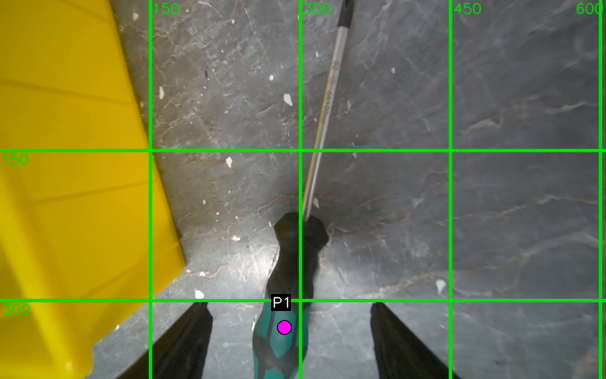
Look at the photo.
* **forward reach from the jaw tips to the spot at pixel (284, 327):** 7 millimeters
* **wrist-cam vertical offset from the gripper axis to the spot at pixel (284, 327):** down 22 millimeters
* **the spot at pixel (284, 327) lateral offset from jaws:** left 6 millimeters
